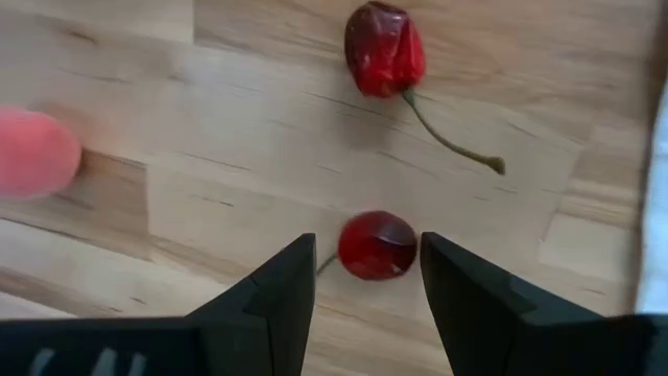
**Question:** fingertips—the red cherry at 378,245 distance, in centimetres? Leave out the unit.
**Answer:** 1

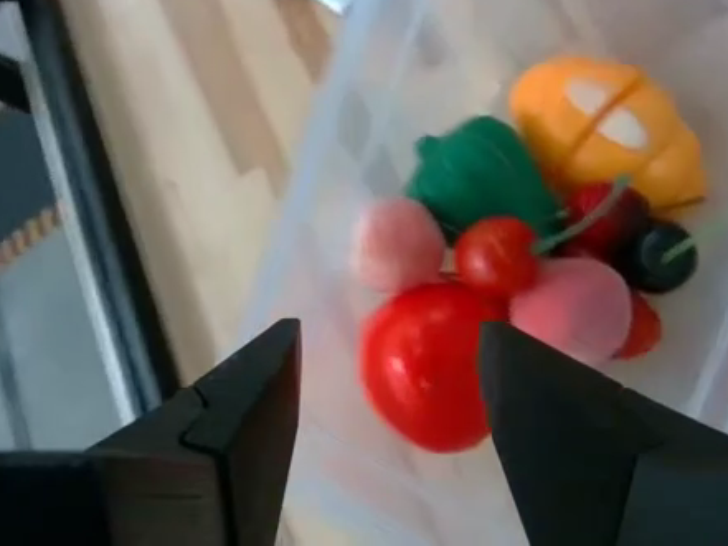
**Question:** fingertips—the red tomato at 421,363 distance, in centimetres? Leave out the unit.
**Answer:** 6

